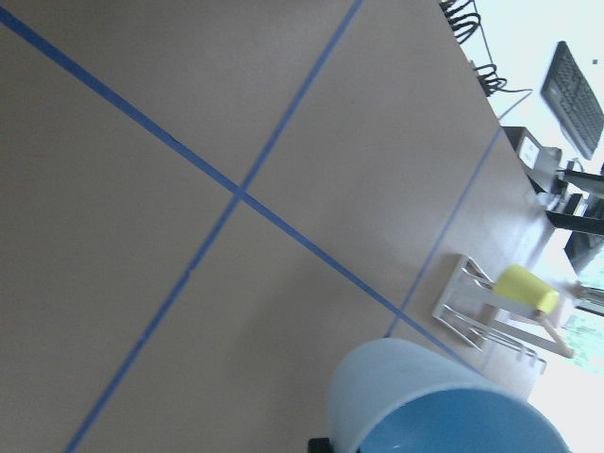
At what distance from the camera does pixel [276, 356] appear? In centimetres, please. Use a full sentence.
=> The depth of pixel [276, 356] is 58.3 cm.
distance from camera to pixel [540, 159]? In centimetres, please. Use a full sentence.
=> Pixel [540, 159] sits 103.4 cm from the camera.
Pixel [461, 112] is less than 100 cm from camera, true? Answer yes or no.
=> yes
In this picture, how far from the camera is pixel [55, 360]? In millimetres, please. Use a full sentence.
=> In this image, the depth of pixel [55, 360] is roughly 405 mm.
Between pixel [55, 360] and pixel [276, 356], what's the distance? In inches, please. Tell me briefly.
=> Straight-line distance, pixel [55, 360] to pixel [276, 356]: 10.5 in.
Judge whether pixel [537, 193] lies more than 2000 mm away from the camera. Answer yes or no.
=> no
